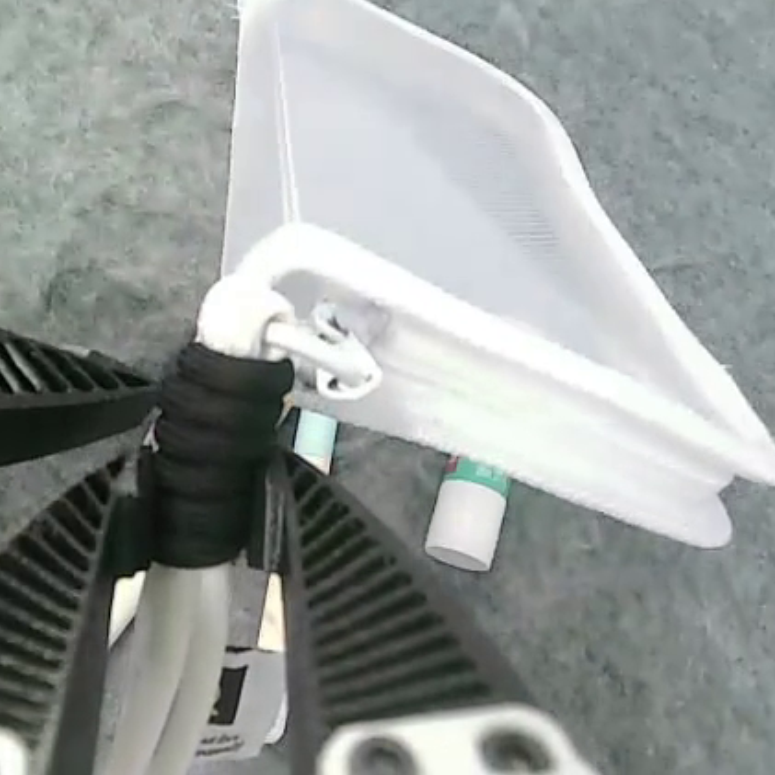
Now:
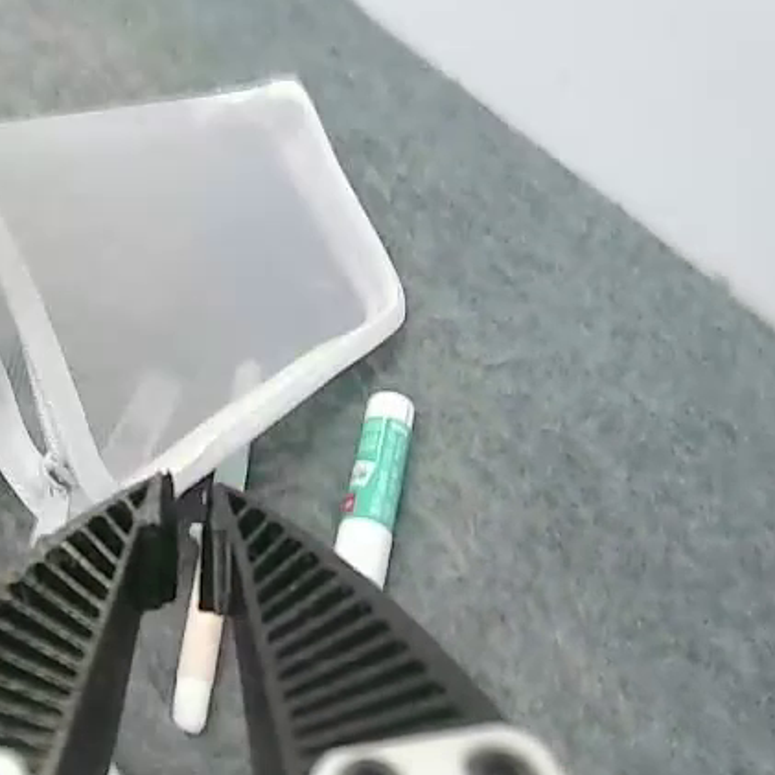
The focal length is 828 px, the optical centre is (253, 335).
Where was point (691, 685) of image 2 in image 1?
out of view
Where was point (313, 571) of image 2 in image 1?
on the gripper
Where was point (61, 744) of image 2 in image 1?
on the gripper
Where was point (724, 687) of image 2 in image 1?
out of view
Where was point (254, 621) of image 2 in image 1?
on the gripper
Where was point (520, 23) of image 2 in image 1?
out of view
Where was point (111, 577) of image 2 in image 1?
on the gripper
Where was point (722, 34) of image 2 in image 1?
out of view
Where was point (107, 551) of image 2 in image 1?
on the gripper
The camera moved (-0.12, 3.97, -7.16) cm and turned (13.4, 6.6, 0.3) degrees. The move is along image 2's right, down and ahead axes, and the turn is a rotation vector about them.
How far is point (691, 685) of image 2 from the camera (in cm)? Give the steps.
Same point in image 1: out of view, so can't triangulate
Estimated depth ≈ 35.6 cm
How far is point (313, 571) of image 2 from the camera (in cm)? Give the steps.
Same point in image 1: it moves with the camera, so can't triangulate
Estimated depth ≈ 10.4 cm
